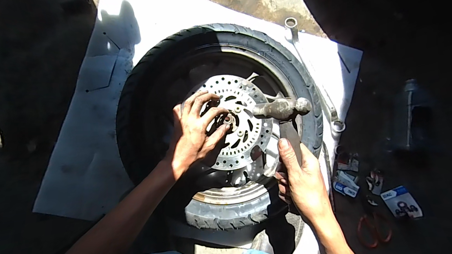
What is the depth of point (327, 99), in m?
0.60
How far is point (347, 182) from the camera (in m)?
0.61
